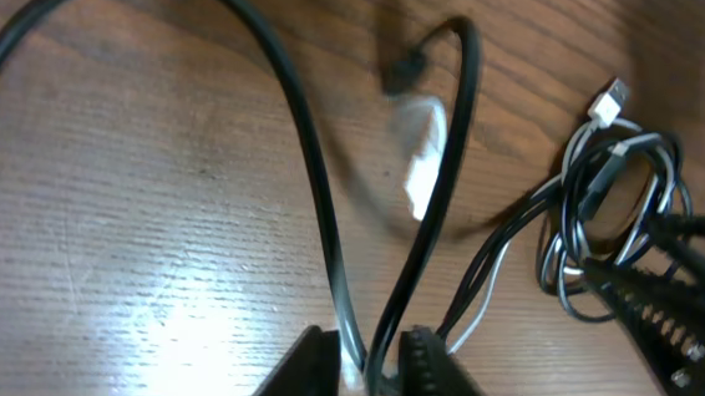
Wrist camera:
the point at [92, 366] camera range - 0.168 m
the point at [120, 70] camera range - 0.144 m
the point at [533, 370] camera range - 0.269 m
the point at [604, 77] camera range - 0.219 m
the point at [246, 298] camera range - 0.183 m
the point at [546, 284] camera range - 0.247 m
